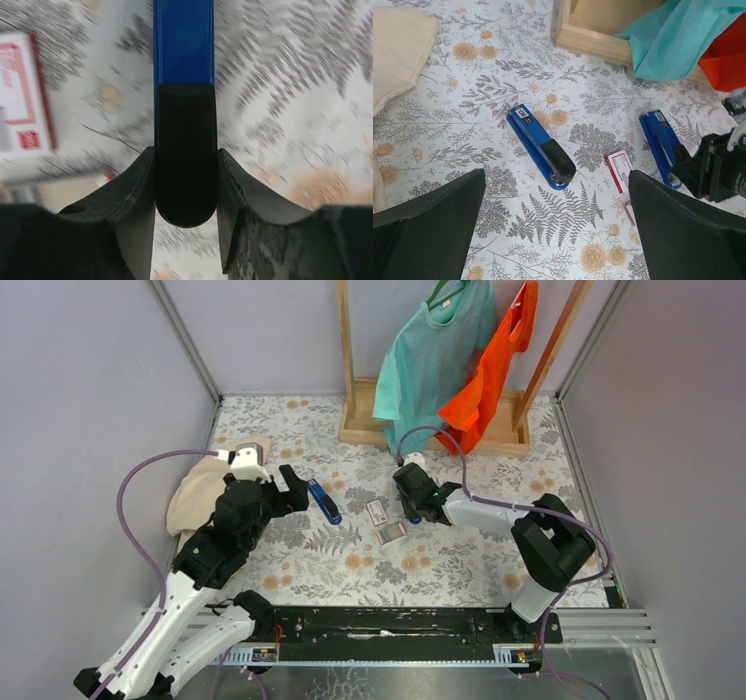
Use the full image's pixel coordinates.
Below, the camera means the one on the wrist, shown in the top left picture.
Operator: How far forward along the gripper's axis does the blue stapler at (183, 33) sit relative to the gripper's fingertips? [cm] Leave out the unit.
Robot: 3.0
